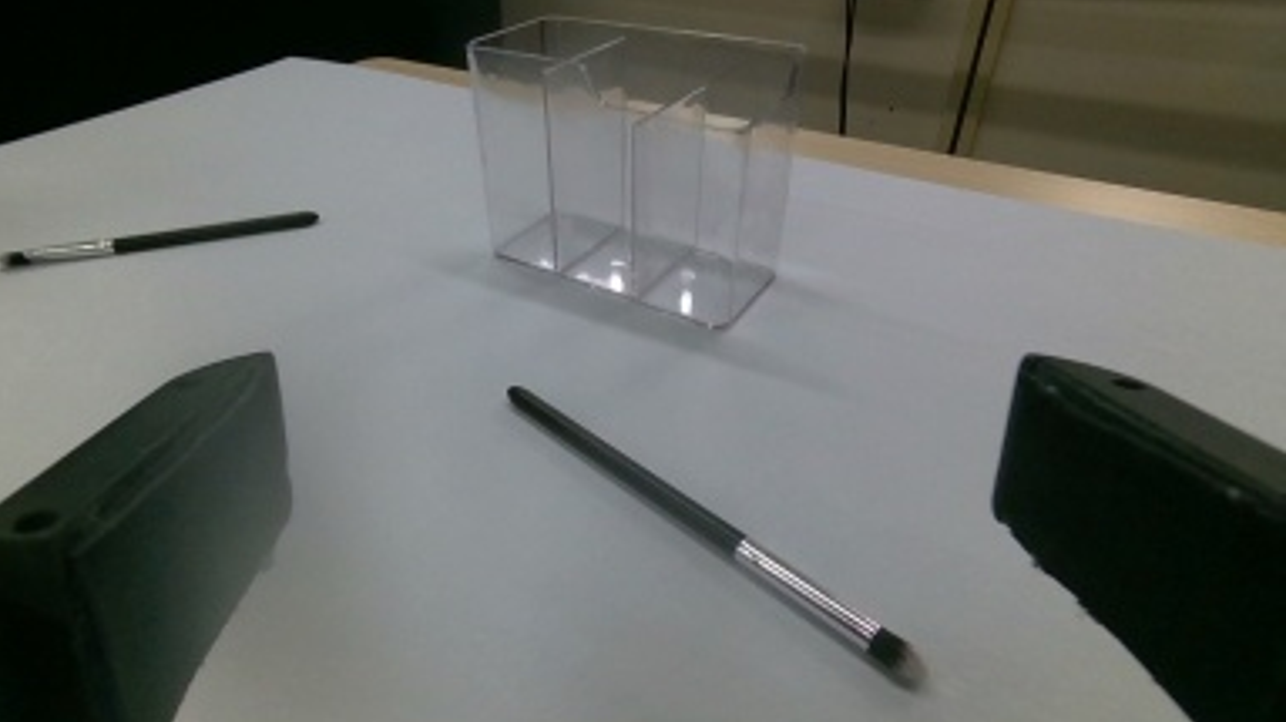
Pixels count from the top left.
Would you mind estimating how wide the organizer is? (Unit: millimetres) Answer: 131 millimetres
Compute the depth of the organizer in camera coordinates. (Unit: millimetres) Answer: 269 millimetres
